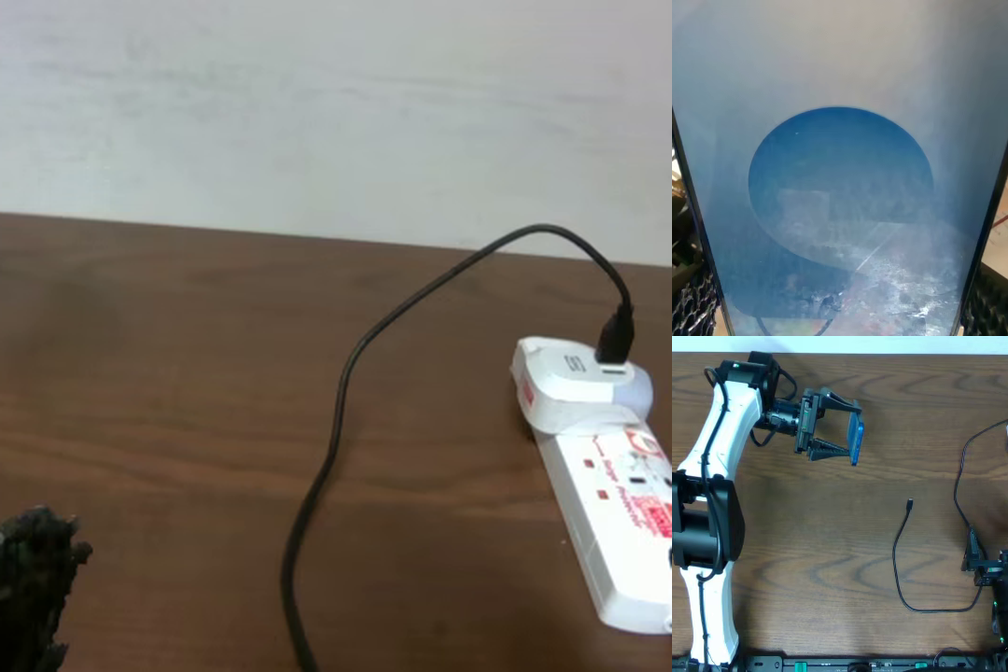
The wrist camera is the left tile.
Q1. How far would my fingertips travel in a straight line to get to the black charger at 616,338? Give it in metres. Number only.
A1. 0.299

